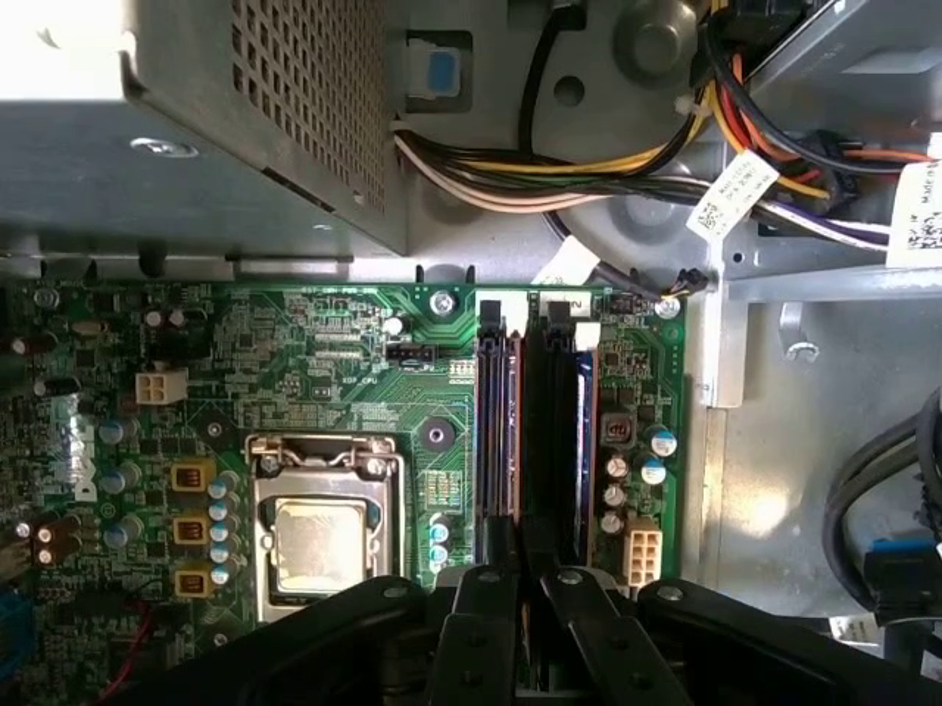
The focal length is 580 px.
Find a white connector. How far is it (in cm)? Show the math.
Position in the image: (642, 546)
Endpoints: (623, 553), (661, 553)
Size in pixels = 661 - 623 = 38 px
Real size: about 1.2 cm
Distance = focal length * real size / size in pixels = 580 * 1.2 / 38 = 18.3 cm
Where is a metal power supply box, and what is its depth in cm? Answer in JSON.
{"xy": [220, 118], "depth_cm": 6.0}
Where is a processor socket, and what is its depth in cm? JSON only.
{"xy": [324, 537], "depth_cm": 19.2}
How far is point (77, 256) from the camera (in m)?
0.195
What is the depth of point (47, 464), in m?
0.198
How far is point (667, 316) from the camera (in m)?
0.187
